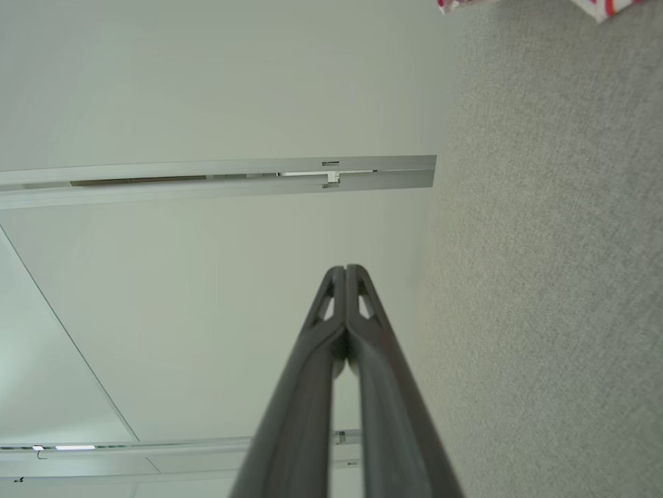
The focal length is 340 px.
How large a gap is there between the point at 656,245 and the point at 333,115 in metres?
0.609

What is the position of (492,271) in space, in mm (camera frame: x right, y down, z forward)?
(122, 17, 256)

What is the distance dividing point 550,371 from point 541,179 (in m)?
0.113

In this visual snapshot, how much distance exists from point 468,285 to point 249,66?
55.3cm

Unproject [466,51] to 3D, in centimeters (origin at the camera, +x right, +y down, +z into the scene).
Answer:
(12.1, -17.6, 29.8)

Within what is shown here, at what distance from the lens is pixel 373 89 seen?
2.109 feet

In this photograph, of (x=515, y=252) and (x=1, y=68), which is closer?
(x=515, y=252)

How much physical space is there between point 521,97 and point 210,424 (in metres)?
1.373

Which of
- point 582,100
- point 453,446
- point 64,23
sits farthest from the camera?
point 64,23

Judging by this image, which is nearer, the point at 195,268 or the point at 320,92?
the point at 320,92

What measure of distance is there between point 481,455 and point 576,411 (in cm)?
13.9

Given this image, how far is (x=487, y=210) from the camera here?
0.860 feet

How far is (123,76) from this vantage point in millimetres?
619

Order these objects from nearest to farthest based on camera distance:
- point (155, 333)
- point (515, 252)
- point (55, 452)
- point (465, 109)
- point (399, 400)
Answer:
point (399, 400) < point (515, 252) < point (465, 109) < point (155, 333) < point (55, 452)

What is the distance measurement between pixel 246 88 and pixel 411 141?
1.117ft

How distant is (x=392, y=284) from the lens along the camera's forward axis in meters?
0.910

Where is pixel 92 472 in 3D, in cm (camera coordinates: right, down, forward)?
(-97.0, 91.0, 135.4)

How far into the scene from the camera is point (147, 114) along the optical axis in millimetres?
656

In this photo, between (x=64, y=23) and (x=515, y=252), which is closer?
(x=515, y=252)

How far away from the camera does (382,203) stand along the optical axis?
77.9cm

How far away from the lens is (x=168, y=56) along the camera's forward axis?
603 mm

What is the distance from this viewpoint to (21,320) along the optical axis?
0.910 meters

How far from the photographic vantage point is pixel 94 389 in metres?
1.084
